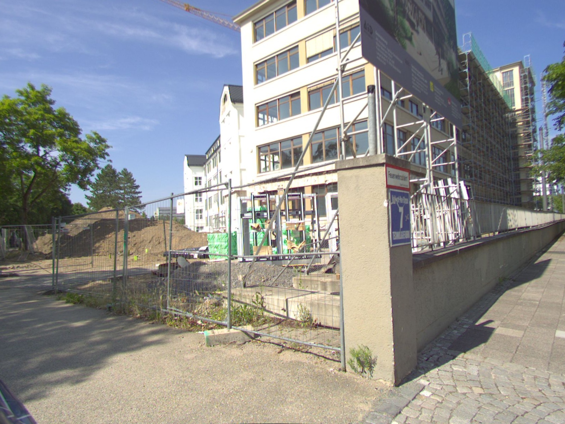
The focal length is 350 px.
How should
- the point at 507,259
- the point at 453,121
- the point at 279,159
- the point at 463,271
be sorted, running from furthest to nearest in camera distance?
the point at 279,159
the point at 507,259
the point at 453,121
the point at 463,271

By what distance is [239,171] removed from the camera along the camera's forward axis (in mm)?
44600

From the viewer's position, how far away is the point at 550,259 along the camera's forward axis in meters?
11.9

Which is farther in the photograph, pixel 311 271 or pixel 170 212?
pixel 311 271

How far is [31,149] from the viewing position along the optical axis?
22.4 m

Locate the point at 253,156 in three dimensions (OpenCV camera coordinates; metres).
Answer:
(-2.71, -5.00, 32.48)

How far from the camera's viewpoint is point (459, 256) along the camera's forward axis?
4894 mm

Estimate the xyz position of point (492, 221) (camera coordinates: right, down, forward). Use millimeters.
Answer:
(4483, 191, 7663)

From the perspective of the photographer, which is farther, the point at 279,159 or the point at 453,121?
the point at 279,159

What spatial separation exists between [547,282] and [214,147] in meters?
72.3

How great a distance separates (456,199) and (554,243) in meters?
17.2

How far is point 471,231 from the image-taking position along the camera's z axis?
6172 millimetres

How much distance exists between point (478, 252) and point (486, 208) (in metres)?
1.93

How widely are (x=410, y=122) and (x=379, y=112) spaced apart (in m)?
3.43

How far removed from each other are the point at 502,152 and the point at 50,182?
62878 mm

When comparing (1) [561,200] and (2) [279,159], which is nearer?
(2) [279,159]

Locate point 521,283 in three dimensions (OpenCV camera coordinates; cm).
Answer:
(498, 145, 748)

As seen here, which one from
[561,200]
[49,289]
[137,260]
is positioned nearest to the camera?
[49,289]

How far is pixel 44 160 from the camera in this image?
26.8 m

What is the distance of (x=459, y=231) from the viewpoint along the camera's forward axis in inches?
219

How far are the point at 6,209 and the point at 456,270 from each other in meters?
63.8

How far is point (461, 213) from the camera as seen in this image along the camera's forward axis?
18.9 ft

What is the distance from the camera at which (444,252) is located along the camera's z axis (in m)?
4.34
